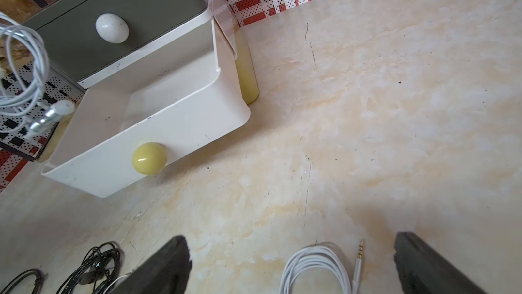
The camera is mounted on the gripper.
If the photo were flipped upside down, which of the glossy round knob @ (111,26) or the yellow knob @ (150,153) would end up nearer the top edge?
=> the yellow knob
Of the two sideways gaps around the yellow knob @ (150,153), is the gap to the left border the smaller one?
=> yes
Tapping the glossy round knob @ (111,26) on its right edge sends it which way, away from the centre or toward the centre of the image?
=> away from the centre
